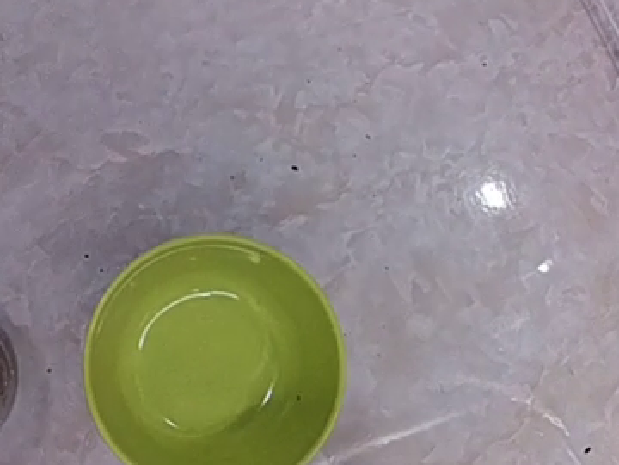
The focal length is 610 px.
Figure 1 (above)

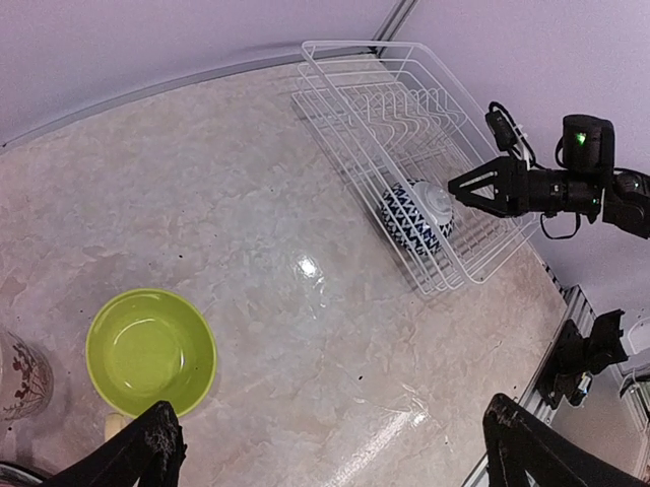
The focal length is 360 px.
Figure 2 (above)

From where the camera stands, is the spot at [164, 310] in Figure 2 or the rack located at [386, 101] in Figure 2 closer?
Looks like the spot at [164, 310] in Figure 2.
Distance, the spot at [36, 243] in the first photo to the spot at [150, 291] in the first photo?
Approximately 10.5 centimeters.
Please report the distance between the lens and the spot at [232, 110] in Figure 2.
The spot at [232, 110] in Figure 2 sits about 50.1 centimeters away.
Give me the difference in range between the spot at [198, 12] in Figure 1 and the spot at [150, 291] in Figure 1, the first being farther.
The spot at [198, 12] in Figure 1 is farther by 10.7 centimeters.
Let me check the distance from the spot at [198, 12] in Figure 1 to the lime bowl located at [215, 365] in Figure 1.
I get 22.3 centimeters.
